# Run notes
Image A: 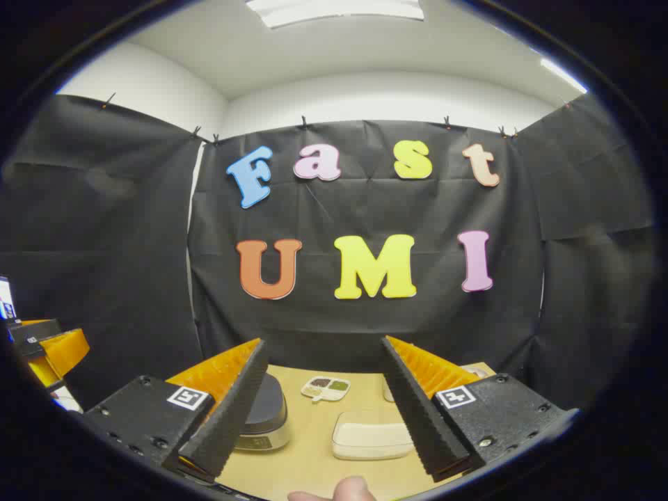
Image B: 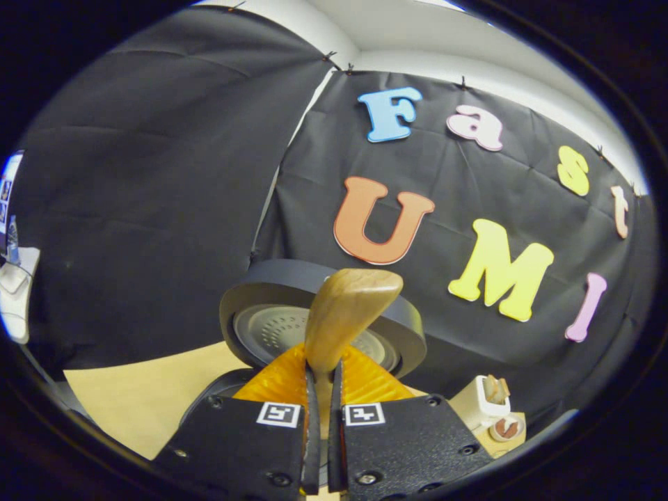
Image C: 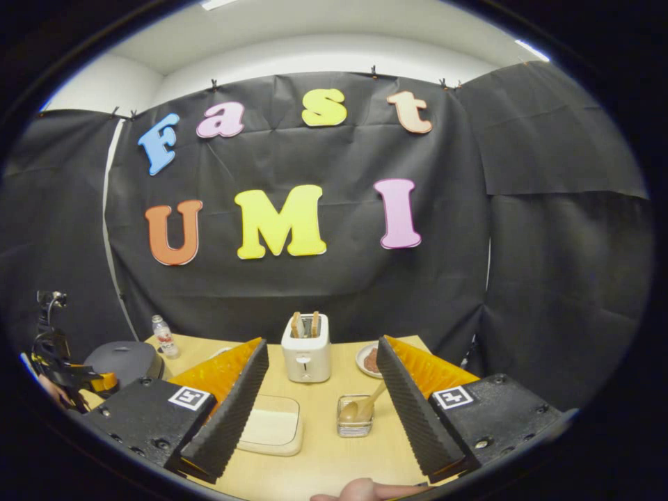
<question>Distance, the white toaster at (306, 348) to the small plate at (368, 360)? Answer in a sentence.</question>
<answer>The estimated distance from the small plate at (368, 360) to the white toaster at (306, 348) is 24.4 cm.</answer>
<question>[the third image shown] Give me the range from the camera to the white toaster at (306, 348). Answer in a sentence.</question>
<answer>The estimated depth of the white toaster at (306, 348) from the camera is 51.8 cm.</answer>
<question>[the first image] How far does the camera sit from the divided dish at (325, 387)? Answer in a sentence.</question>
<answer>From the look of it, the divided dish at (325, 387) is 67.9 cm from the camera.</answer>
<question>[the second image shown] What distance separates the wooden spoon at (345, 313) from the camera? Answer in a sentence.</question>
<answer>The range from the camera to the wooden spoon at (345, 313) is 8.8 cm.</answer>
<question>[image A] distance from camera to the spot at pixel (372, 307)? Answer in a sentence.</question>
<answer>Looking through the camera, the spot at pixel (372, 307) is about 94.6 cm away.</answer>
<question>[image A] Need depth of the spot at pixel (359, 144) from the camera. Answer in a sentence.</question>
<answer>The spot at pixel (359, 144) sits 105.6 cm from the camera.</answer>
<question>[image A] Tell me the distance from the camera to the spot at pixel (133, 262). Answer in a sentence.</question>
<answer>The distance from the camera to the spot at pixel (133, 262) is 77.6 cm.</answer>
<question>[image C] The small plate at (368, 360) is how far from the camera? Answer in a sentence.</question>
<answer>The small plate at (368, 360) sits 63.2 cm from the camera.</answer>
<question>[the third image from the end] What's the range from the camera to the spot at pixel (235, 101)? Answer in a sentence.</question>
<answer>The spot at pixel (235, 101) lies at roughly 155.4 cm from the camera.</answer>
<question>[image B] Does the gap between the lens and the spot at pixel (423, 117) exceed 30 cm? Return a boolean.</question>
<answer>true</answer>
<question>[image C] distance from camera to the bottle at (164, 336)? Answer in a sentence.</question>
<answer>The camera is separated from the bottle at (164, 336) by 55.2 cm.</answer>
